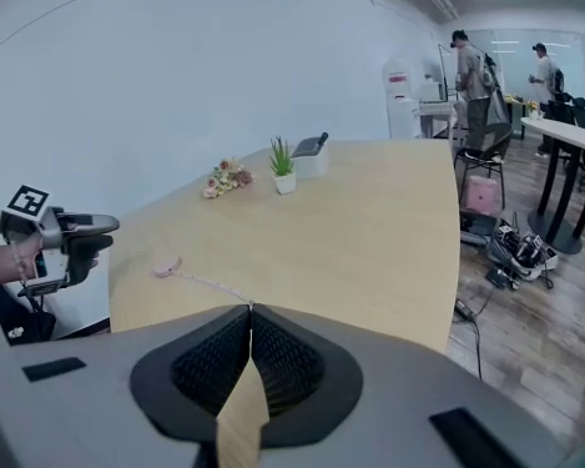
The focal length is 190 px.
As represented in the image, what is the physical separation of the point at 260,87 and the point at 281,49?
1.272 feet

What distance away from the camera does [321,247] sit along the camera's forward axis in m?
0.28

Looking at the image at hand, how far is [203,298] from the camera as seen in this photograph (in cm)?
22.8

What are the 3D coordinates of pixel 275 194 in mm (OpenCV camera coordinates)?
(-43, -102, 473)

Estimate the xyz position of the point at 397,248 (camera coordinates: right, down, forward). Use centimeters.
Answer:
(13.9, 2.1, 24.5)

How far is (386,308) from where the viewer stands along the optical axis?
183mm

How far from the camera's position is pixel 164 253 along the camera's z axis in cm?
33.4

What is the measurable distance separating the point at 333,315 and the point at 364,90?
2.24m

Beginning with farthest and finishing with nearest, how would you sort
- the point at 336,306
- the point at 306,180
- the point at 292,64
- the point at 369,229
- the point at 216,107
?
1. the point at 292,64
2. the point at 216,107
3. the point at 306,180
4. the point at 369,229
5. the point at 336,306

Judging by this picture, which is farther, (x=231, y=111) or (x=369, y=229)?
(x=231, y=111)

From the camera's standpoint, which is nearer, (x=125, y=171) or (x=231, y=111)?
(x=125, y=171)

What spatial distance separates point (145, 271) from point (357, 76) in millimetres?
2248

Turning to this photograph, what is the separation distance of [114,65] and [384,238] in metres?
1.39

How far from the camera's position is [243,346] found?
0.10 meters

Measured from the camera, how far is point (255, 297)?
22.1 centimetres

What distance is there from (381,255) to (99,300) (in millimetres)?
1613

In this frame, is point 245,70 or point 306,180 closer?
point 306,180

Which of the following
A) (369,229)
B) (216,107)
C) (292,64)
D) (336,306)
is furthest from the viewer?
(292,64)

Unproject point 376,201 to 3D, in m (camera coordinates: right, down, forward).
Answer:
(0.160, -0.058, 0.353)

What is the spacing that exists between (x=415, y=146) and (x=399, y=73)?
2.03 m

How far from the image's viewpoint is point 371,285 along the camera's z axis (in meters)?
0.21

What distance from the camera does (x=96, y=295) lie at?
33.03 inches

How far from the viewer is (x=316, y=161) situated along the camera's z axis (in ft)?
1.60
